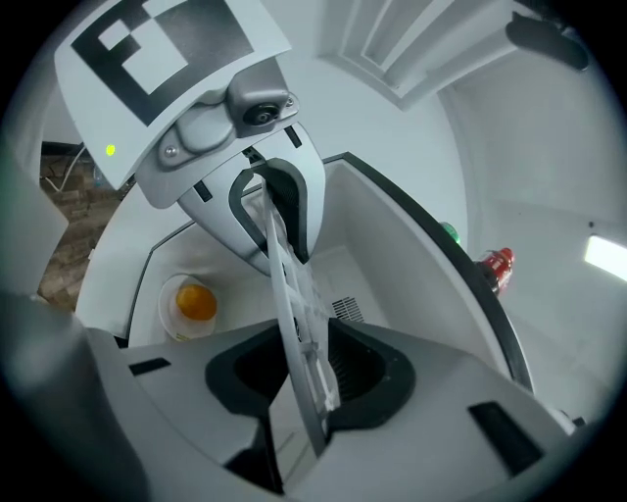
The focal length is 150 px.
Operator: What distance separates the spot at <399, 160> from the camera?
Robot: 67.5 cm.
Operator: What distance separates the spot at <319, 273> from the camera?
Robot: 34.4 cm.
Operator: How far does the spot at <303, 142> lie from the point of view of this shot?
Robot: 9.0 cm.
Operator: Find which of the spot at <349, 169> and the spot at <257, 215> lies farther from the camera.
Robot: The spot at <257, 215>.
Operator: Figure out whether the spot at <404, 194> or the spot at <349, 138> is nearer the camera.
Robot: The spot at <404, 194>.
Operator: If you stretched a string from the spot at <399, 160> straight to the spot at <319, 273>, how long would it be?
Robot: 77.8 cm.
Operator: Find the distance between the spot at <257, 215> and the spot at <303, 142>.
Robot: 17.3 cm.
